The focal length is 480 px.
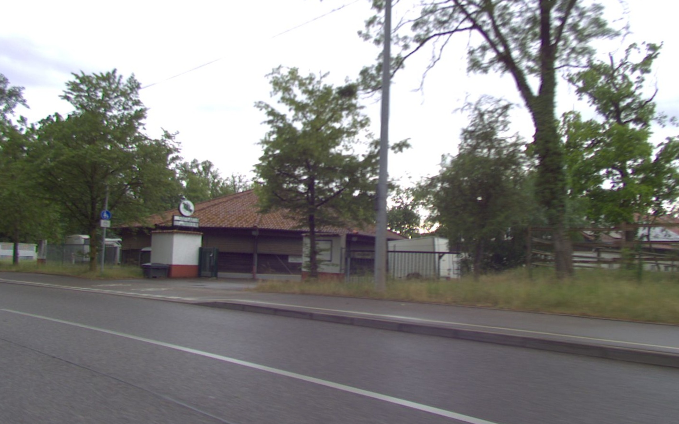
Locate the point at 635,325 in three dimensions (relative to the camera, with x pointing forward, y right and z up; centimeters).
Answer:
(761, 477, -177)

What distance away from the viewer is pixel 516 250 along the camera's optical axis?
2322cm

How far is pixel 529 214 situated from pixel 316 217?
6.80m

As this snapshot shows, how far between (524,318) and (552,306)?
62.0 inches

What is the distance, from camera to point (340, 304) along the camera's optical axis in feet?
33.1

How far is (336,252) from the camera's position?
57.1 ft

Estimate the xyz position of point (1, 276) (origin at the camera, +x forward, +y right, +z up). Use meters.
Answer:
(20.89, -14.93, -2.77)

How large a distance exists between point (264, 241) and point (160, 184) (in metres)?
6.06

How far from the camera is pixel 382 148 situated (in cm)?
1521

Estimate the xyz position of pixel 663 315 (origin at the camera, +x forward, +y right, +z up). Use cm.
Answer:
(815, 558, -173)

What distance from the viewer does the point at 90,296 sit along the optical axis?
1309 centimetres

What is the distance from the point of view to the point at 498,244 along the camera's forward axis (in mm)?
24502

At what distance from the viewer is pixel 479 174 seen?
1401 centimetres

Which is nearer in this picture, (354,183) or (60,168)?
(354,183)

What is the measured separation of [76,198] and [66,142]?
10.8 feet

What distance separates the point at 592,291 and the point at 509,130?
8.89m

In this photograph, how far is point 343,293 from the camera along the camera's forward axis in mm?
12632

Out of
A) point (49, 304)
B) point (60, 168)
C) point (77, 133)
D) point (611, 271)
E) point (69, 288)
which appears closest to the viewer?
point (49, 304)

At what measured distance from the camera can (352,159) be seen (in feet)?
50.0

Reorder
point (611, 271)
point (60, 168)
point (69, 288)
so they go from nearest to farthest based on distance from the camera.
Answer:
point (611, 271) → point (69, 288) → point (60, 168)

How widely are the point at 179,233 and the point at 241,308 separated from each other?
556 inches

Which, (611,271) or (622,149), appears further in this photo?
(622,149)

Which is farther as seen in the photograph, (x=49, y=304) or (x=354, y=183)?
(x=354, y=183)
